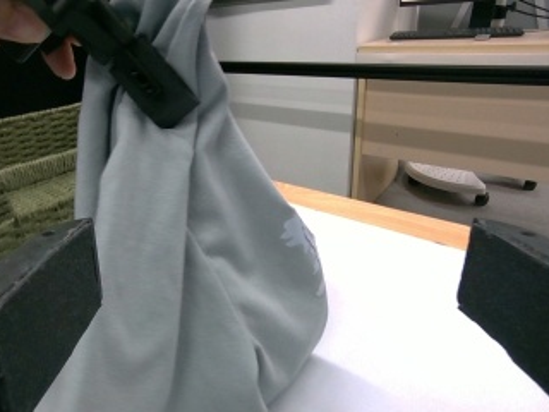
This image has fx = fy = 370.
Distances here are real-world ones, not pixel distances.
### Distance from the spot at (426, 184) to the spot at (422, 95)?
Around 0.684 meters, point to point.

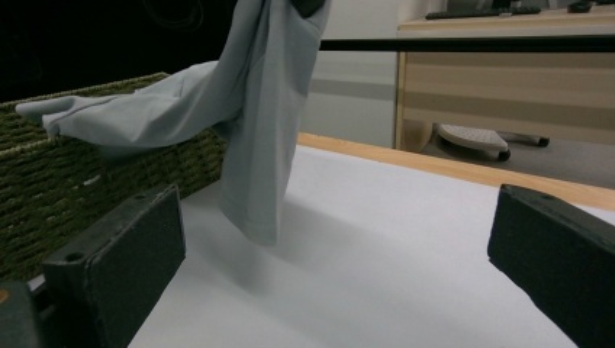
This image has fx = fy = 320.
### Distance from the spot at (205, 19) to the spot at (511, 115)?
Around 1.430 meters, point to point.

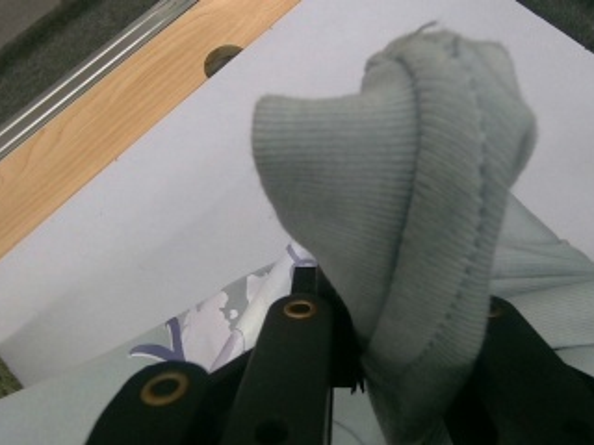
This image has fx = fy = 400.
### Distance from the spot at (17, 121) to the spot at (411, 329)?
Around 1.340 meters, point to point.

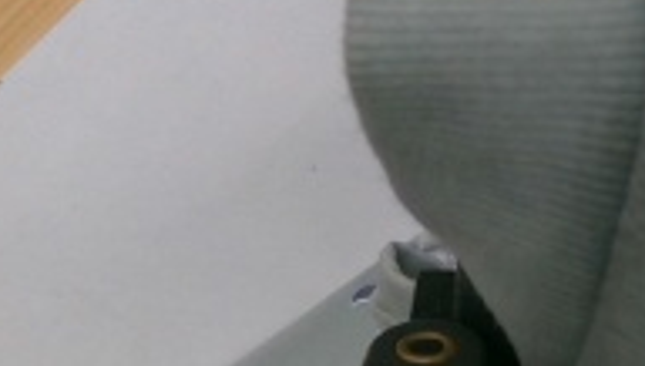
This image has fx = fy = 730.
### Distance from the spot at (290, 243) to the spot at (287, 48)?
Around 0.090 meters, point to point.

